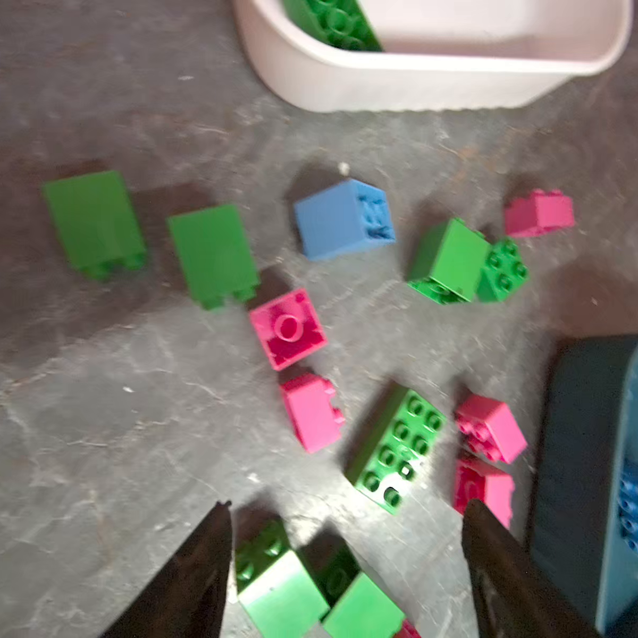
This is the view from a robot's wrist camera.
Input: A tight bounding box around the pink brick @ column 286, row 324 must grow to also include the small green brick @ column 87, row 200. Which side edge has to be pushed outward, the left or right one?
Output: left
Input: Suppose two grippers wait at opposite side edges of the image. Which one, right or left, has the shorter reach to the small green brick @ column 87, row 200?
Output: left
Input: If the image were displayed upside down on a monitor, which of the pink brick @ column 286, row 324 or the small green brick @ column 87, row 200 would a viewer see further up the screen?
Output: the pink brick
